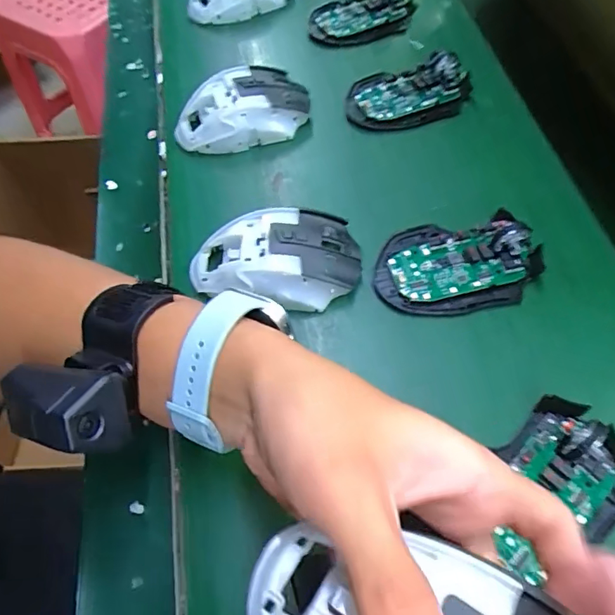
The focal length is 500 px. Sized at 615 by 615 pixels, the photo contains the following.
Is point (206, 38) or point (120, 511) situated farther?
point (206, 38)

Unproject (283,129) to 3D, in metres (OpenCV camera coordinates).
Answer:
(-0.020, -0.149, 0.416)

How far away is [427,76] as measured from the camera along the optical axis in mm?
447

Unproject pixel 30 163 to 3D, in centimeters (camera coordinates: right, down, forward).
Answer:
(-54.7, -28.4, 98.7)

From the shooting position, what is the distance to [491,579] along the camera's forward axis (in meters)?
0.150

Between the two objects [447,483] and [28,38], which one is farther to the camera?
[28,38]

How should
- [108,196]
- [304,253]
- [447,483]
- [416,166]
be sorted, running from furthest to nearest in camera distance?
[416,166], [108,196], [304,253], [447,483]

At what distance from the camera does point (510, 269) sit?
1.125 feet

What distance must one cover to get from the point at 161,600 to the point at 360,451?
0.172 meters

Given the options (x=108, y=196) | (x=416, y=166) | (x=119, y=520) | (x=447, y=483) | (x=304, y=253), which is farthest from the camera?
(x=416, y=166)

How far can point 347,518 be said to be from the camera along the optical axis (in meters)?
0.144

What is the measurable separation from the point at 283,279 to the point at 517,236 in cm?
16.2

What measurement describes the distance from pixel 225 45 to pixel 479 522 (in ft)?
1.724

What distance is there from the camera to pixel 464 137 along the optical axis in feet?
1.416

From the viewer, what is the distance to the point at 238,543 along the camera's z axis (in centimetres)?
30.0

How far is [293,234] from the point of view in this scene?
327 mm

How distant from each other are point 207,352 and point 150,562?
13.0 cm

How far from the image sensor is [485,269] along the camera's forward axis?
0.345 meters

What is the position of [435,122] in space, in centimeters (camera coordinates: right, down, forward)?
(11.2, -16.2, 43.6)

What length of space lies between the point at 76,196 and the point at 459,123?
841 mm

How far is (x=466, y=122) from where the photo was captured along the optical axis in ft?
1.421

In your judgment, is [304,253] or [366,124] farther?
[366,124]

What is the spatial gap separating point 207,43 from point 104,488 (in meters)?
0.476
